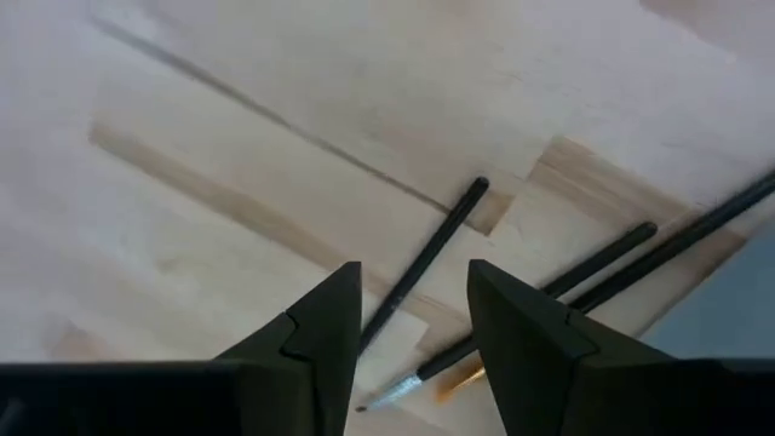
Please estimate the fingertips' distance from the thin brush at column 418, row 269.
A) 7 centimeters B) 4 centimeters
B
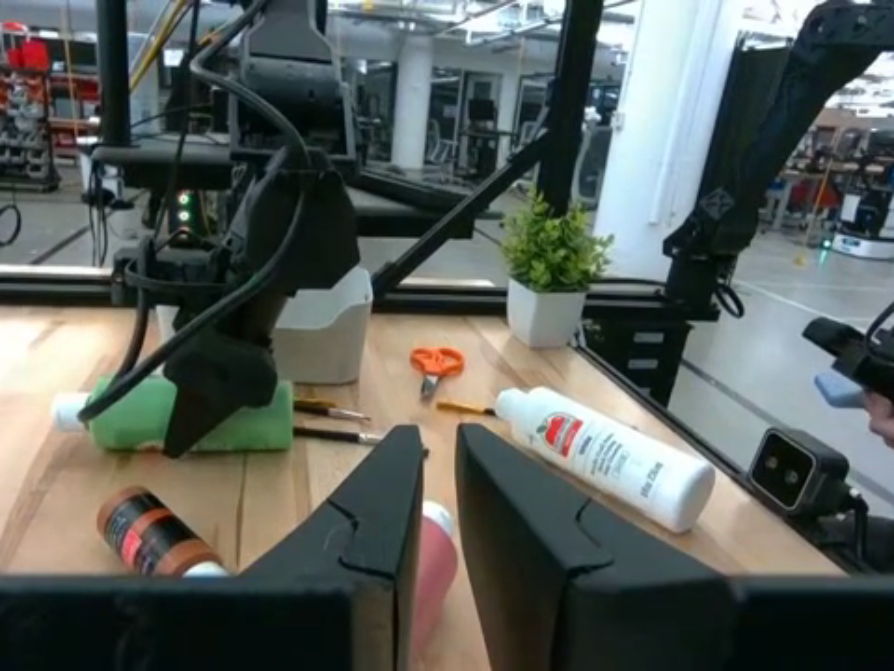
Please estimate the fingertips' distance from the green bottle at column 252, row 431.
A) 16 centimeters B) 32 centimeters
B
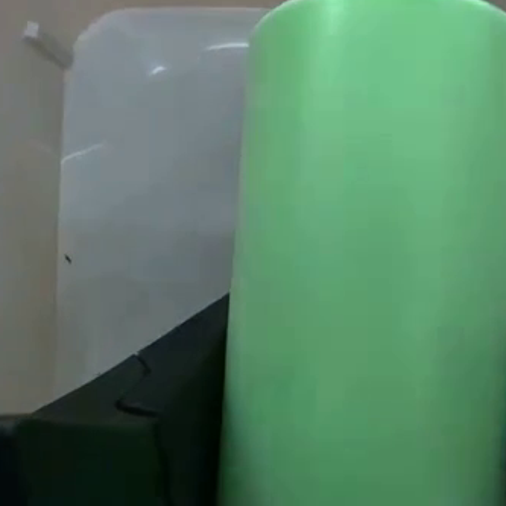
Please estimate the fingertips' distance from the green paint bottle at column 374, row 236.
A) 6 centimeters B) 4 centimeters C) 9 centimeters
B
